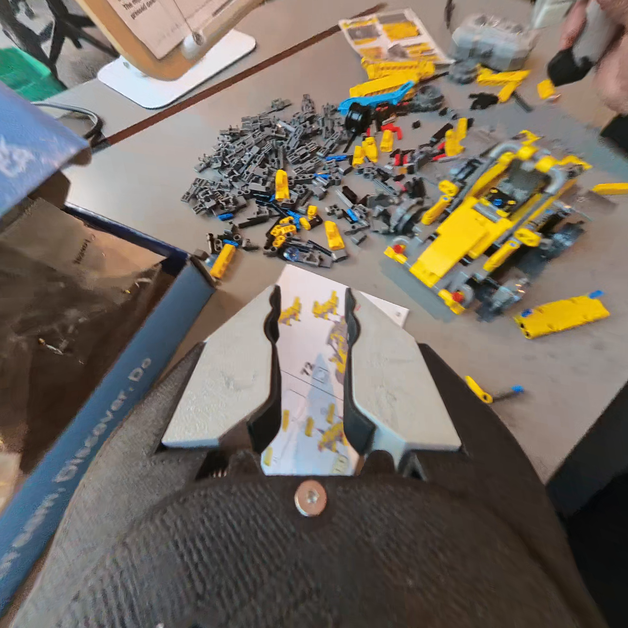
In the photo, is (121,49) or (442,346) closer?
(442,346)

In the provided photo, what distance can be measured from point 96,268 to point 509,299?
12.76 inches

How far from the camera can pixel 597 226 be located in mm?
269

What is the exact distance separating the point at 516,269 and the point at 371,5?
56.5 cm

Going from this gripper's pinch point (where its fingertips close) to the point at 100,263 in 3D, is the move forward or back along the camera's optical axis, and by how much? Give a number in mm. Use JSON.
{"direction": "forward", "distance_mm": 52}

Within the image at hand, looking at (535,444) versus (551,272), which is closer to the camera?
(535,444)

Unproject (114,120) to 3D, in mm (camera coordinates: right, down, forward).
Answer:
(-288, -280, 380)

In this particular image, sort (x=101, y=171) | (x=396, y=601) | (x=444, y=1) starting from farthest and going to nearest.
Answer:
(x=444, y=1), (x=101, y=171), (x=396, y=601)

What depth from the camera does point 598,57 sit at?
9.33 inches

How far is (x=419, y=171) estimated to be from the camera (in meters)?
0.308

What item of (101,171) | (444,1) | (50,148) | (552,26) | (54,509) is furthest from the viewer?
(444,1)

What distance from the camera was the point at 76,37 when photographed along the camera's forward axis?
1598mm

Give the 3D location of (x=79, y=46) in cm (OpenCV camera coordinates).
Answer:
(-148.4, -168.8, 166.6)

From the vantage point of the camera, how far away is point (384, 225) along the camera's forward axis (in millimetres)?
281

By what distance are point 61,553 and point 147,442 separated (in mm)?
21

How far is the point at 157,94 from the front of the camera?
393mm

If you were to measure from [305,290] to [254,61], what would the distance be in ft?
1.402

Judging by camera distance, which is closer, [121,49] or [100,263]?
[100,263]

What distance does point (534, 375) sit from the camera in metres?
0.217

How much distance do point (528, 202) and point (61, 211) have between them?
1.302 feet

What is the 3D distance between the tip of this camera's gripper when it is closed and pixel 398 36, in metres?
0.535

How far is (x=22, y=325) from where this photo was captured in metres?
0.184

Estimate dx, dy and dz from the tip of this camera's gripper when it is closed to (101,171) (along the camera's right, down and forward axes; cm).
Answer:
(-27.3, -16.9, 18.7)

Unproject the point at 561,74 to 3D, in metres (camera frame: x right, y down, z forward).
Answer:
(0.242, -0.235, 0.259)

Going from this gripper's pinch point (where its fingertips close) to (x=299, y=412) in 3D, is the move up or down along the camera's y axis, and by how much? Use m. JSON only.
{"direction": "down", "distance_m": 0.092}

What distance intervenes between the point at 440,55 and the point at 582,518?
2.010 feet

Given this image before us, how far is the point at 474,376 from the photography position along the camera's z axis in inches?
8.66
